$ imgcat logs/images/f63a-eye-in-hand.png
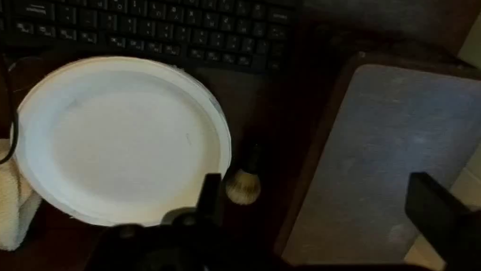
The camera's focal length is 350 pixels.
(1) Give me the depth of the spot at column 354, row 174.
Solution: 43.5 centimetres
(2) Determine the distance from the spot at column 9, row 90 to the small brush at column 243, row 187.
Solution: 29.7 centimetres
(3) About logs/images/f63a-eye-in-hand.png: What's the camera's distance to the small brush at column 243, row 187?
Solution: 47.4 centimetres
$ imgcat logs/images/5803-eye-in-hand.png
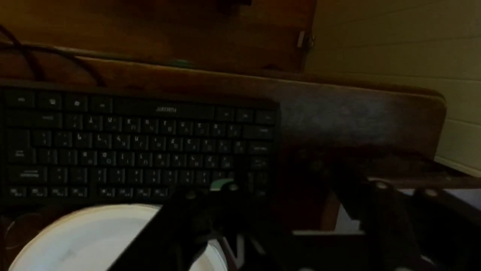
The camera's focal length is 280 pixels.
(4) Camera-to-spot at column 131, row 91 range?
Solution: 30.7 centimetres
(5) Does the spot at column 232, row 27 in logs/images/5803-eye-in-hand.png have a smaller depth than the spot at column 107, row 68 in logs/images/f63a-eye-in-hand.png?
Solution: no
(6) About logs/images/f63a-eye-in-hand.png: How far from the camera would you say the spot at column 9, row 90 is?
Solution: 39.0 centimetres
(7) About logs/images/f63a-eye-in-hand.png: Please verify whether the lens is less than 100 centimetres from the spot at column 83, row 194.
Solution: yes
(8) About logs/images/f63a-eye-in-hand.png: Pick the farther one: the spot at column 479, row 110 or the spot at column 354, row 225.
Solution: the spot at column 354, row 225
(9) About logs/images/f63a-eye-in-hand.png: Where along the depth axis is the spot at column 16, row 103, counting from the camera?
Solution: 40.5 centimetres
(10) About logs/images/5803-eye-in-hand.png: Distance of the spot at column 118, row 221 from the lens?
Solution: 31.4 centimetres
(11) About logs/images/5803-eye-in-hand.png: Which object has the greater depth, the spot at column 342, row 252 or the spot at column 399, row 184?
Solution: the spot at column 399, row 184
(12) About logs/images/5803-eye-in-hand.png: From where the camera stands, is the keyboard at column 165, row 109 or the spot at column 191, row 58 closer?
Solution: the keyboard at column 165, row 109
